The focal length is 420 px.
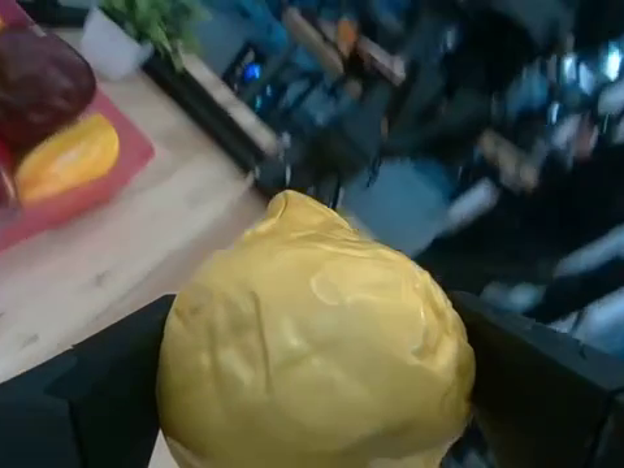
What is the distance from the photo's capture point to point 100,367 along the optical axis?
0.064m

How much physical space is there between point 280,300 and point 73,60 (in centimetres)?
30.6

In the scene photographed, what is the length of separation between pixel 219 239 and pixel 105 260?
0.149 metres

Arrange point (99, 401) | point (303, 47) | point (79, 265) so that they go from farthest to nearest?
point (303, 47), point (79, 265), point (99, 401)

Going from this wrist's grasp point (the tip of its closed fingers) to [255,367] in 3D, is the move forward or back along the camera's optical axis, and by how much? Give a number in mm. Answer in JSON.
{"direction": "back", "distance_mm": 39}

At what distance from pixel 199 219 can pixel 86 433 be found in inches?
17.22

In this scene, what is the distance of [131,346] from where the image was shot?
7.3 cm

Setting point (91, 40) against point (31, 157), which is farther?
point (91, 40)

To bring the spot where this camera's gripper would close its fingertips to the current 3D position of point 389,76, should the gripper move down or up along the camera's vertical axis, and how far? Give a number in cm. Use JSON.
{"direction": "up", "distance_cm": 14.4}

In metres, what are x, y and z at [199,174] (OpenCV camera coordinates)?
(-0.147, -0.077, 0.540)

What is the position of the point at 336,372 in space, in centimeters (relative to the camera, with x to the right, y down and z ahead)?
(0.4, 2.3, 7.0)

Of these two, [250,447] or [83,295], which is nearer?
[250,447]

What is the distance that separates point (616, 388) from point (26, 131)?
1.127ft

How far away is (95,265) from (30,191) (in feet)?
0.260

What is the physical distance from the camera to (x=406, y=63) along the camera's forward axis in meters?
0.323

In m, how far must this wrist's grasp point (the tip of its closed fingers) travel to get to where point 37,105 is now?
0.278

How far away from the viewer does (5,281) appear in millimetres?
281

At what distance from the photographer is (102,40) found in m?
0.488

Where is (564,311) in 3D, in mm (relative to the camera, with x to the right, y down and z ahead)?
(336, 103, 586)

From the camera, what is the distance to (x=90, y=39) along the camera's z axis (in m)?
0.491

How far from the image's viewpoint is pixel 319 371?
2.75 inches

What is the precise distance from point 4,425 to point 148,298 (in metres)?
0.341

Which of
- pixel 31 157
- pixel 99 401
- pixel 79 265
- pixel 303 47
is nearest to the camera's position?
pixel 99 401

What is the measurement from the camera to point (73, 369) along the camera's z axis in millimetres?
63

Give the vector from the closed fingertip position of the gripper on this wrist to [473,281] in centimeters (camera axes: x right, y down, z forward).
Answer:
(22.3, 4.6, 49.4)

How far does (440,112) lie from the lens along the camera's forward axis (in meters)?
0.305

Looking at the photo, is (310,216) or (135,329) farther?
(310,216)
